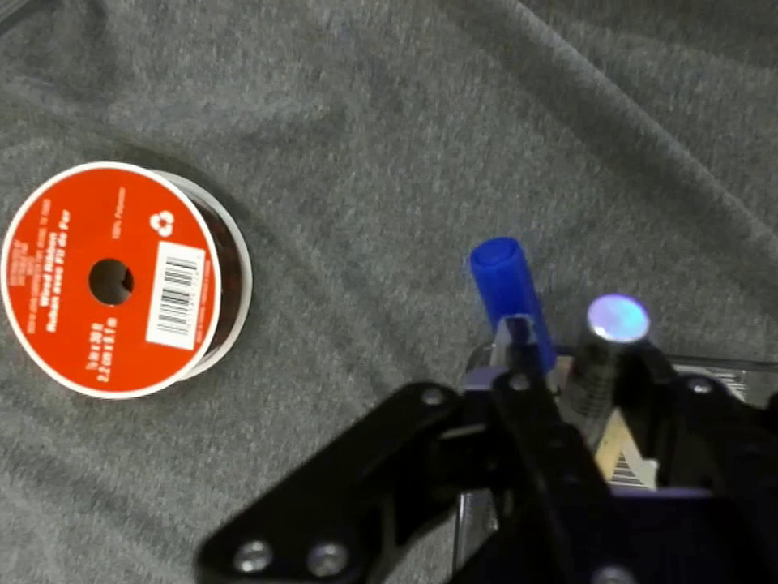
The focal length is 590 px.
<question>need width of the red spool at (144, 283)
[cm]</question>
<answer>10.6cm</answer>
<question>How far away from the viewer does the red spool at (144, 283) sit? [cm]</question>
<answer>25.9cm</answer>
